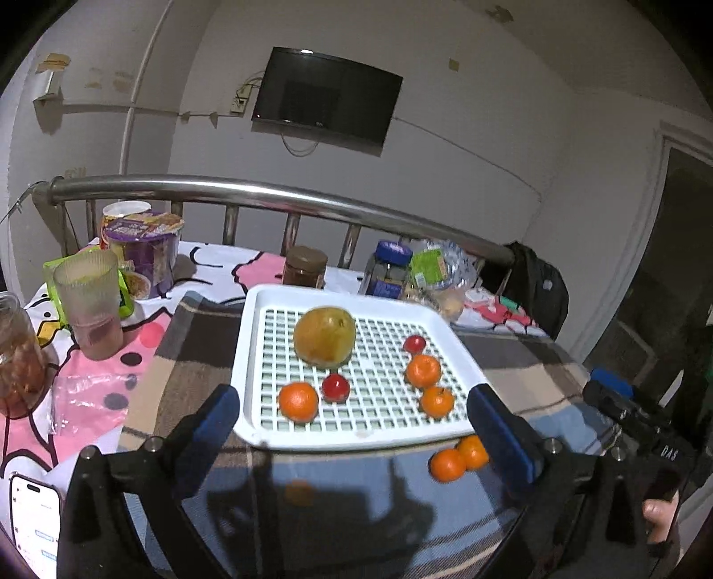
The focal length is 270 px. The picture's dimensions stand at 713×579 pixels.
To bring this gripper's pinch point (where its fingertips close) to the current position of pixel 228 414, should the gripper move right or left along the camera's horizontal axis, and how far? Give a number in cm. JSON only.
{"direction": "left", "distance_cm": 4.8}

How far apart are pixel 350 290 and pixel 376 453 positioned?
342 mm

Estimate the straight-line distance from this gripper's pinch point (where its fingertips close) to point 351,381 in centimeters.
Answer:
19.2

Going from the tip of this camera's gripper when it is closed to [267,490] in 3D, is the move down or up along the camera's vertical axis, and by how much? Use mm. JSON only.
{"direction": "down", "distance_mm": 117}

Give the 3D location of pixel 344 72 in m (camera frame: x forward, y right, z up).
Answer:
(1.069, -0.044, 1.252)

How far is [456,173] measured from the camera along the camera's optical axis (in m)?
1.57

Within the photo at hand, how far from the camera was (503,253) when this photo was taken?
0.74 metres

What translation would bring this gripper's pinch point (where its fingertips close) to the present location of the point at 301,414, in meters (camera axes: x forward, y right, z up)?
(0.094, -0.045, -0.060)

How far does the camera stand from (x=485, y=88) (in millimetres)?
1229

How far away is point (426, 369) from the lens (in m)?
0.31

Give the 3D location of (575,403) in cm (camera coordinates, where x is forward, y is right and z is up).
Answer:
(38.5, 44.3, -19.2)

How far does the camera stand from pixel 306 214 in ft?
1.88

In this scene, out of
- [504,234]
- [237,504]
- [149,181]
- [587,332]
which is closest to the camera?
[237,504]

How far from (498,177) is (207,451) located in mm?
2138

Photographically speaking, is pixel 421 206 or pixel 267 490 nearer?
pixel 267 490

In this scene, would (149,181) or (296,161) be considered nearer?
(149,181)

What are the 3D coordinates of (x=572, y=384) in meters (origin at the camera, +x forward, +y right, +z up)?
(0.442, 0.487, -0.171)

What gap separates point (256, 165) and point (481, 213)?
1.55m

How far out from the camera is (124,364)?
226mm

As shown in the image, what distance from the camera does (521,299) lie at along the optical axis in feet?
2.49

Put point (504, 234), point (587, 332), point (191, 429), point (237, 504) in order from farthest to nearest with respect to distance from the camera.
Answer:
1. point (504, 234)
2. point (587, 332)
3. point (237, 504)
4. point (191, 429)

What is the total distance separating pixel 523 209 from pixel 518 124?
0.71 meters

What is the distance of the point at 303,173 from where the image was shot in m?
1.44

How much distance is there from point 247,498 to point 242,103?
1.67 m

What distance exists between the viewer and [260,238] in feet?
5.14

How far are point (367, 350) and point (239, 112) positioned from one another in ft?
5.00

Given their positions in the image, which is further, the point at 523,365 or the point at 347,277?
the point at 347,277
